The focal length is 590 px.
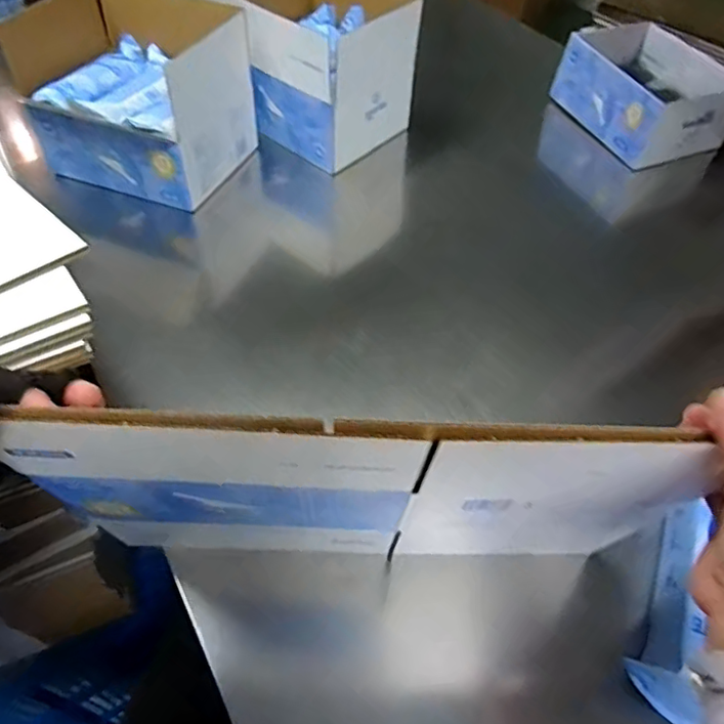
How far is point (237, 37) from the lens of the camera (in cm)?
83.3

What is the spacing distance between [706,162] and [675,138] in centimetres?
15.2

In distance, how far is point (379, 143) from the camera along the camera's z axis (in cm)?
103.1

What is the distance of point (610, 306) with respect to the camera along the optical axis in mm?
1608

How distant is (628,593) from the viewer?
0.602m

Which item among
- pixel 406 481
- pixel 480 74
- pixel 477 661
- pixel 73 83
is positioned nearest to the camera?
pixel 406 481

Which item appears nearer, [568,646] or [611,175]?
[568,646]

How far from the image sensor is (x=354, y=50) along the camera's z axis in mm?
878

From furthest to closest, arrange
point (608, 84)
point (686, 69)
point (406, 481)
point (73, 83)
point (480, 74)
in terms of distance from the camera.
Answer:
point (480, 74) > point (686, 69) > point (608, 84) > point (73, 83) > point (406, 481)

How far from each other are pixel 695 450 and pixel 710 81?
1.105 meters

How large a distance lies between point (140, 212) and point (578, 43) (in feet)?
2.738

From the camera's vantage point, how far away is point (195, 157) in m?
0.854

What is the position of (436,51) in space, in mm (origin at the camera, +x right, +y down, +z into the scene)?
(206, -853, 1617)

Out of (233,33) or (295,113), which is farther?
(295,113)

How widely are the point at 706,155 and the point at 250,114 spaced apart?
0.852m

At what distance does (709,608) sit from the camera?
286 mm

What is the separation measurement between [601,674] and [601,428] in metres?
0.467

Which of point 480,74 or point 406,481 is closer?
point 406,481

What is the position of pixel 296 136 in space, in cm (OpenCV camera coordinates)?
(-10.9, -37.6, 98.3)

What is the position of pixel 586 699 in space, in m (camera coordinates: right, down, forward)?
(0.236, 0.355, 0.615)

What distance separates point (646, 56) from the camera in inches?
47.55

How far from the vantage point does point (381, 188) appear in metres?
1.111

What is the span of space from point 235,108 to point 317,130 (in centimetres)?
13.1
